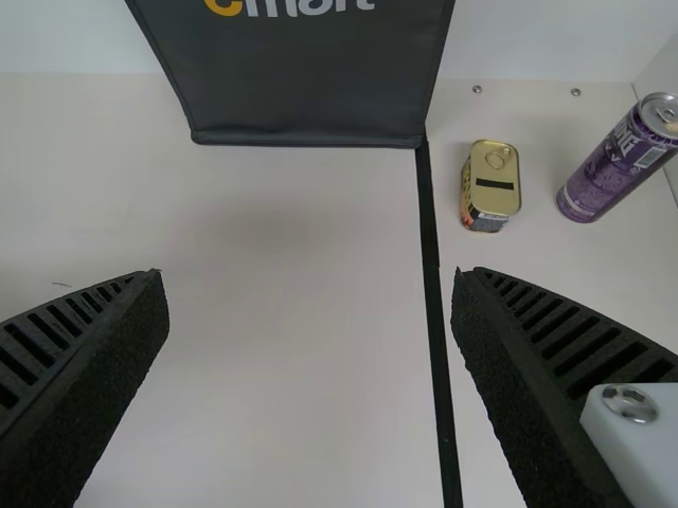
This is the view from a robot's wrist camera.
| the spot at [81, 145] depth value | 53.4 centimeters |
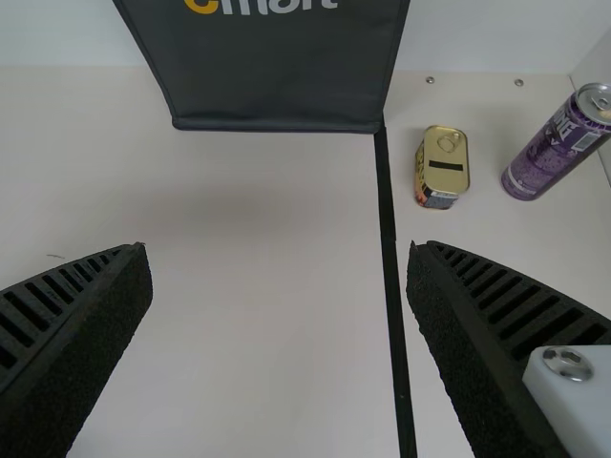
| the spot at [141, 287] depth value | 10.8 centimeters |
